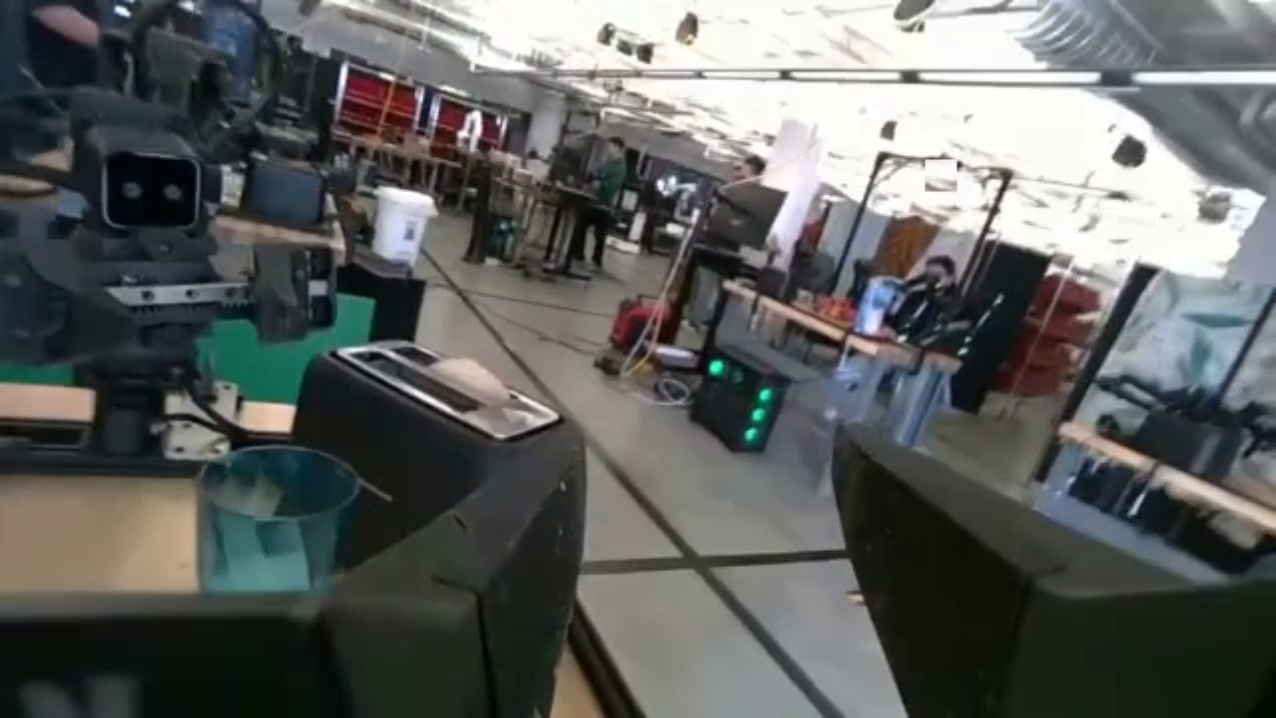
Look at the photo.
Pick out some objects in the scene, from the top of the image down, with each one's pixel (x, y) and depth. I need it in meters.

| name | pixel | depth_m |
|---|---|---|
| wooden workbench | [431, 164] | 5.248 |
| blue water jug | [880, 294] | 3.280 |
| red machine | [633, 316] | 4.635 |
| wooden workbench | [898, 354] | 3.199 |
| black computer tower | [740, 395] | 3.636 |
| wooden workbench | [1183, 485] | 2.199 |
| teal plastic cup | [272, 517] | 0.433 |
| wooden workbench | [58, 535] | 0.512 |

